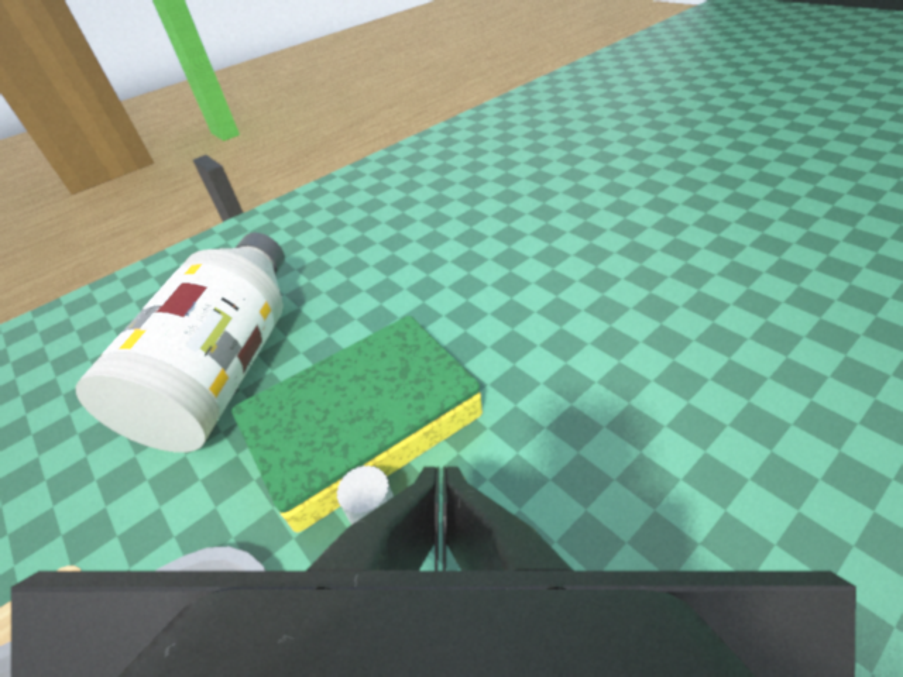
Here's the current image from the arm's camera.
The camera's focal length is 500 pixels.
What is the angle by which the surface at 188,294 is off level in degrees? 13
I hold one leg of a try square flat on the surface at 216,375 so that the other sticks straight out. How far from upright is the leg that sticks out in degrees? 80
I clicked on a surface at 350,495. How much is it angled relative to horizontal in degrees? 0
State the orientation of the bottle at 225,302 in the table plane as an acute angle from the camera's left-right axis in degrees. 80
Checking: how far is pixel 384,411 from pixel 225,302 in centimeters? 10.7
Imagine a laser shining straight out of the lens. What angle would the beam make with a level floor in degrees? 44
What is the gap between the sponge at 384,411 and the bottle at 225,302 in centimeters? 0.9
